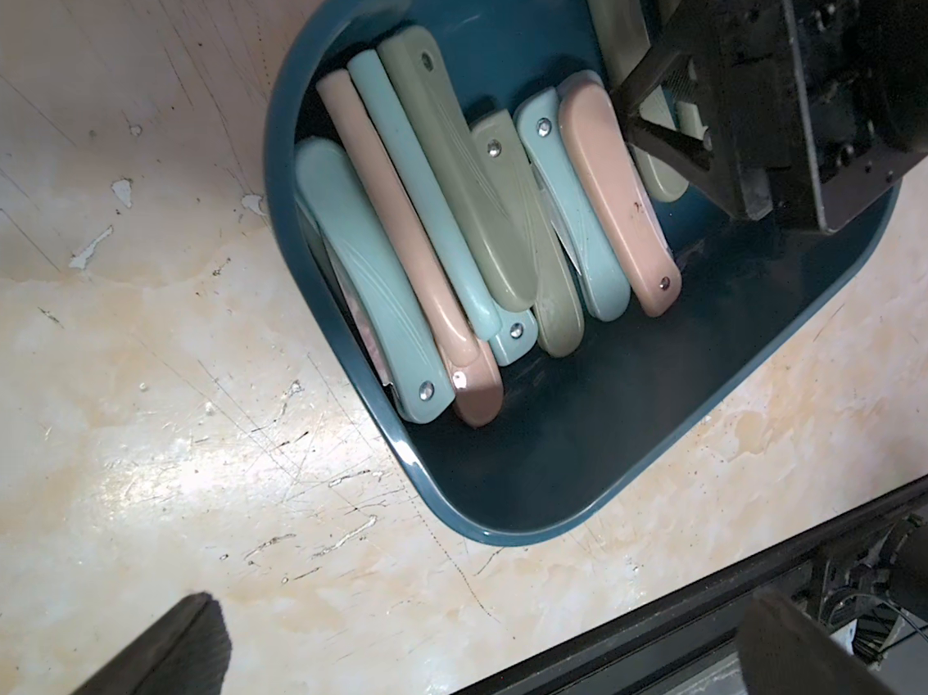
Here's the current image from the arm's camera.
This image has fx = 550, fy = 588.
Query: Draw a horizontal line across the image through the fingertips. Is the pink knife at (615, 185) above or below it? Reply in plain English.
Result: In the image, the pink knife at (615, 185) is above the fingertips.
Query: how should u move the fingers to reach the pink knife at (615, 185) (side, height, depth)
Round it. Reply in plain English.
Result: Looks like 6 cm to the right, 4 cm up and 15 cm forward.
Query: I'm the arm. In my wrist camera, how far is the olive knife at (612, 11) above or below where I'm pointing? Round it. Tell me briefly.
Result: 9 cm up in the tool frame.
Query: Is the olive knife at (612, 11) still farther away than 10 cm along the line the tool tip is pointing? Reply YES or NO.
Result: YES
